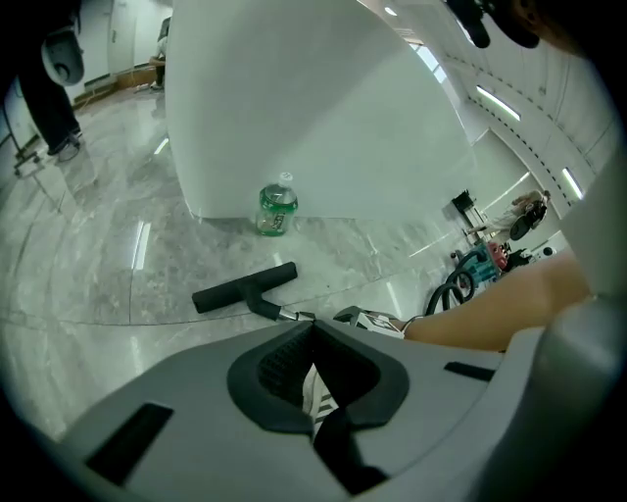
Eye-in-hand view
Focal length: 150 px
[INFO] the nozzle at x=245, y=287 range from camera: 33 centimeters
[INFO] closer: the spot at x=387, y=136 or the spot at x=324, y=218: The spot at x=387, y=136
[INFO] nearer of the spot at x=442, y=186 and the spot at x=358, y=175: The spot at x=358, y=175
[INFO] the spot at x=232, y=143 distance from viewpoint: 26 centimeters
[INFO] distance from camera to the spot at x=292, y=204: 36 centimeters
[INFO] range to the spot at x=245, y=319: 33 centimeters
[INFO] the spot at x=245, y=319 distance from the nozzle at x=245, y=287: 8 centimeters
